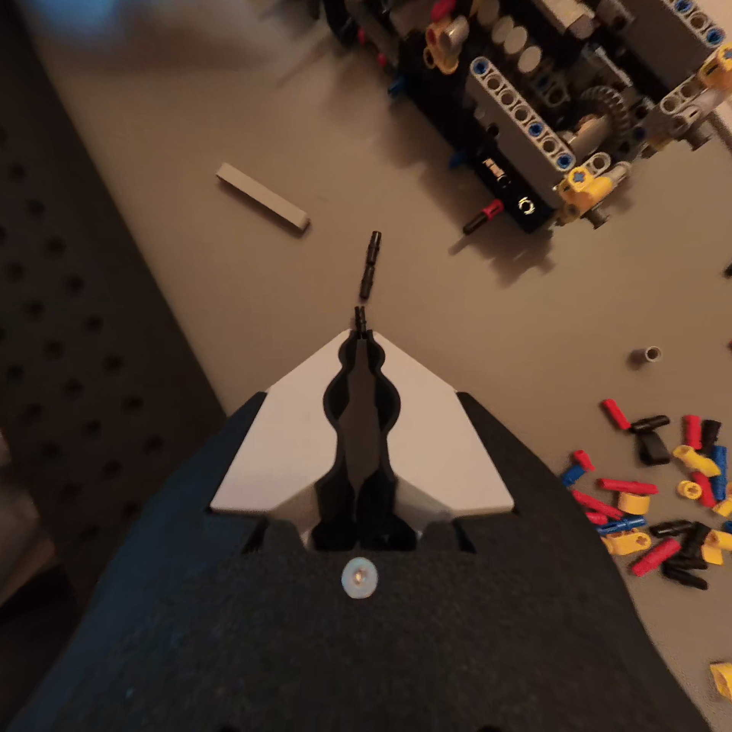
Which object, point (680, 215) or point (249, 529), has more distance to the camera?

point (680, 215)

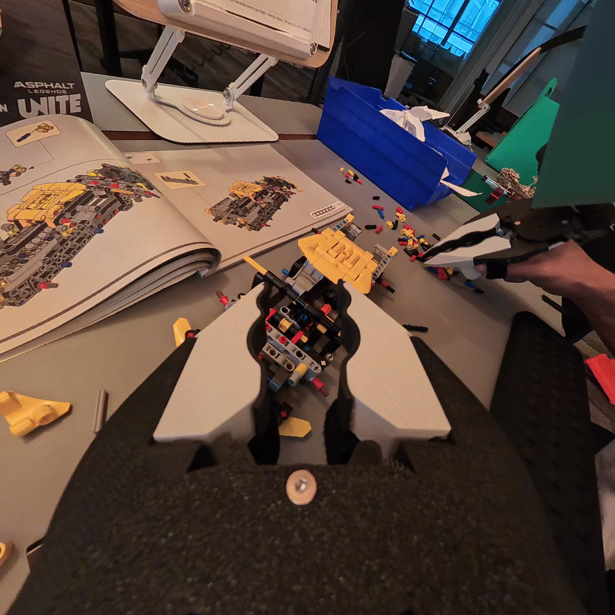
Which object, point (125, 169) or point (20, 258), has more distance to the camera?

point (125, 169)

